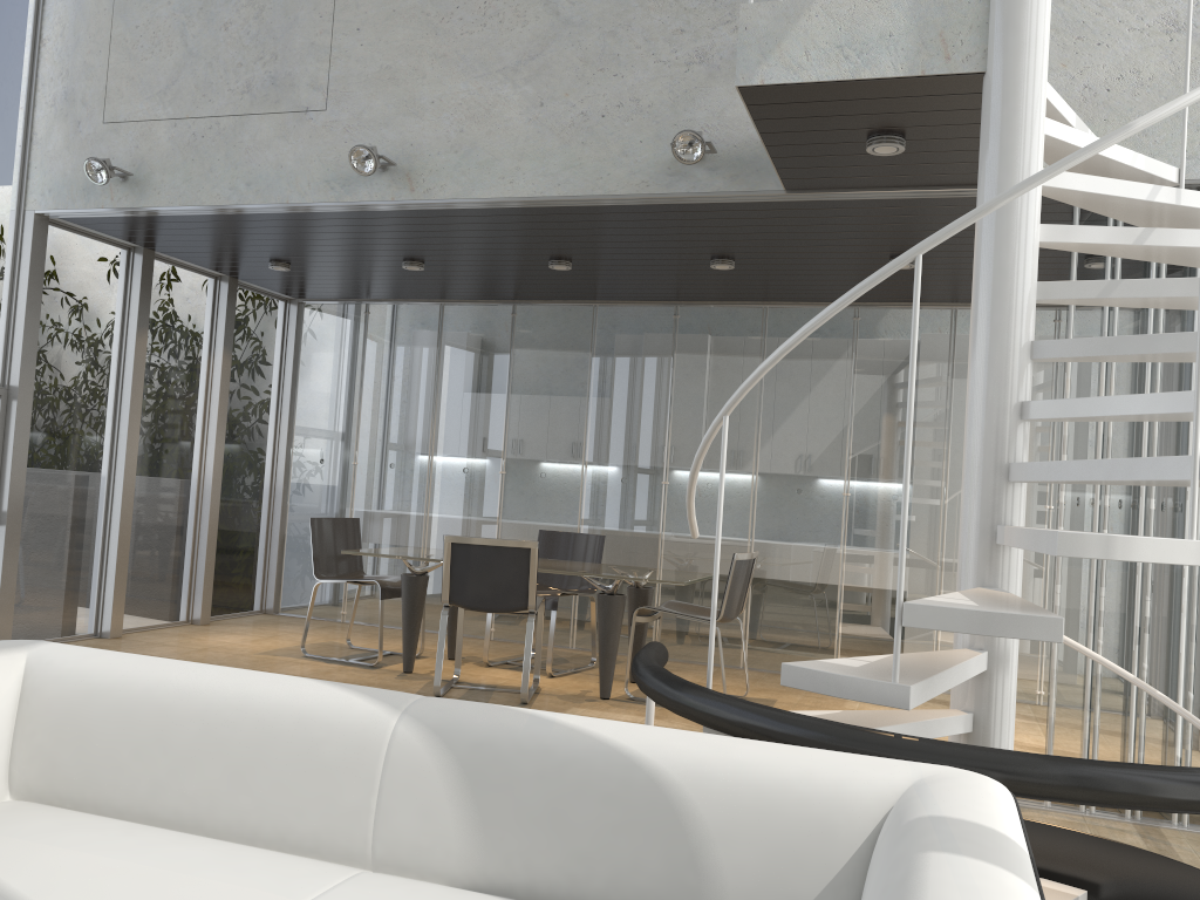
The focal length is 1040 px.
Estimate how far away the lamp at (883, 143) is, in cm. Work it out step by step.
Endpoints: (866, 145), (905, 145)
True size: about 15.8 cm
Size in the image = 905 - 866 = 39 px
Distance from the camera = focal length * true size / size in the image = 1040 * 15.8 / 39 = 421.3 cm
